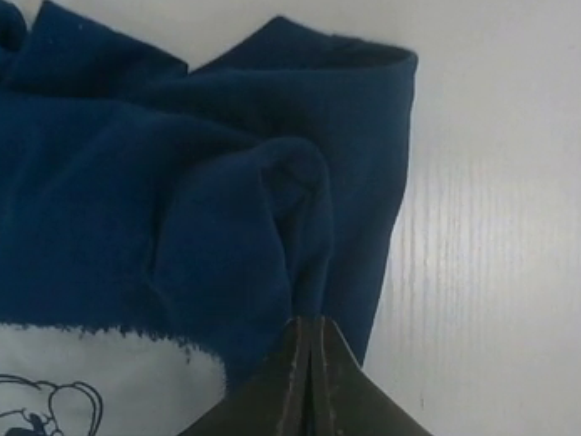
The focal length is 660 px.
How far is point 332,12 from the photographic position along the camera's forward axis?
271 mm

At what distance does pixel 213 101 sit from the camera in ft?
0.770

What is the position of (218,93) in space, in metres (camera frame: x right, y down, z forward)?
(-0.024, -0.045, 0.235)

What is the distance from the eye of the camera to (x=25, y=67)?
0.236 m

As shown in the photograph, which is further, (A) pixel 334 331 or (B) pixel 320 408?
(A) pixel 334 331

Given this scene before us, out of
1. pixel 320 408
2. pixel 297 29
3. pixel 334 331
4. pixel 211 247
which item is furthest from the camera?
pixel 297 29

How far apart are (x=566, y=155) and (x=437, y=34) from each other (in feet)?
0.241

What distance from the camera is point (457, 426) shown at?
0.891 feet

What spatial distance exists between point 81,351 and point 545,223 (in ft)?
0.623

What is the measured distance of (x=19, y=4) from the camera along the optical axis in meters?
0.271

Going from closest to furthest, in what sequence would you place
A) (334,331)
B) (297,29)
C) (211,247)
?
1. (334,331)
2. (211,247)
3. (297,29)

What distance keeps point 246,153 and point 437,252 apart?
9.7cm

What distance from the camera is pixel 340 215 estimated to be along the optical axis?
23.8cm

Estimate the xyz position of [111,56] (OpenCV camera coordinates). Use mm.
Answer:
(-64, -59, 244)

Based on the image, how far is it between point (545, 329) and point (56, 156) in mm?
204

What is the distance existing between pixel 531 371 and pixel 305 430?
0.664ft

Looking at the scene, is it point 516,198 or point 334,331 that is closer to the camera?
point 334,331

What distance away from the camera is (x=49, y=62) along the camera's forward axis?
238 mm

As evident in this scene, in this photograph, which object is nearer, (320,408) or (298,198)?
(320,408)

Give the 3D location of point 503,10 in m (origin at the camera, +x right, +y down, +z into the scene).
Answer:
(0.088, -0.086, 0.269)

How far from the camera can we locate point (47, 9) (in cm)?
23.9

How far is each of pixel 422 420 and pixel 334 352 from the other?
0.172 m

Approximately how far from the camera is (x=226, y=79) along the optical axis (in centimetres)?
23.5
